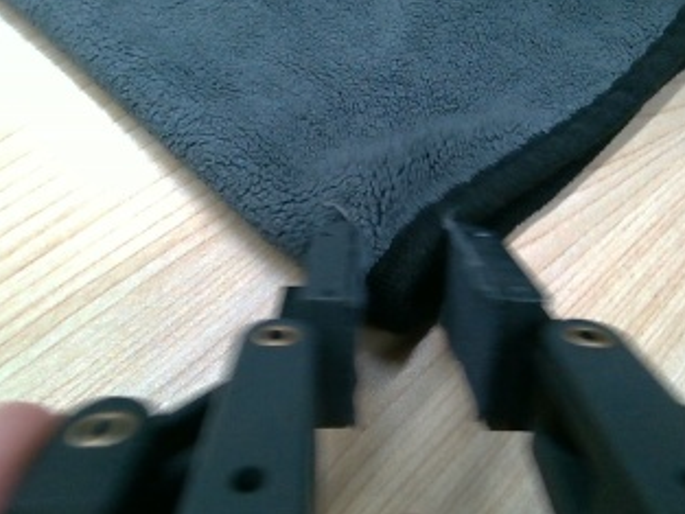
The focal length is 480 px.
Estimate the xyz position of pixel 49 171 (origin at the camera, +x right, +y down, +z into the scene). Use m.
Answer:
(-0.082, -0.024, 0.135)

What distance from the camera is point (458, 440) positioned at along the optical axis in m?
0.10

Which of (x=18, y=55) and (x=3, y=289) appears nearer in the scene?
(x=3, y=289)

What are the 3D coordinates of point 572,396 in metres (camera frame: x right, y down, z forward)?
(0.029, 0.018, 0.058)

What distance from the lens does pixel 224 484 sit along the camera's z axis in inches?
1.93

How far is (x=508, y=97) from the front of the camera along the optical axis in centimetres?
13.5

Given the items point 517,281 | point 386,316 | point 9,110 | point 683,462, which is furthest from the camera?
point 9,110

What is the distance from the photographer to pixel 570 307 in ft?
0.36

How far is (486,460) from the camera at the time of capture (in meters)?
0.10

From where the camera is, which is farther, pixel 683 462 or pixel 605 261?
pixel 605 261

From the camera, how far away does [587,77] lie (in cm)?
13.9

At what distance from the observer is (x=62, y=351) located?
10.9cm

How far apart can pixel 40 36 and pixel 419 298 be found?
0.16 meters

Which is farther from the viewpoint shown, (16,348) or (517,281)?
(16,348)

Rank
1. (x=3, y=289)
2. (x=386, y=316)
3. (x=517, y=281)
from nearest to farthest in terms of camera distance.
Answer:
(x=517, y=281)
(x=386, y=316)
(x=3, y=289)

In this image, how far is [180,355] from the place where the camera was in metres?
0.11

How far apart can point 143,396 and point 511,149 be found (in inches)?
4.13

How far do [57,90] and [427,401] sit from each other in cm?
14.2

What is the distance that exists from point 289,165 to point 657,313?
9.5 cm

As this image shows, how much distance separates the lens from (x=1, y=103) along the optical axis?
148 millimetres

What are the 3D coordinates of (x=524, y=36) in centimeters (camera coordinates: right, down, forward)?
(6.0, -7.3, 15.4)

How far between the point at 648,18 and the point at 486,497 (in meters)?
0.16

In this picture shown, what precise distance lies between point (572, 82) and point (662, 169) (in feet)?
0.12
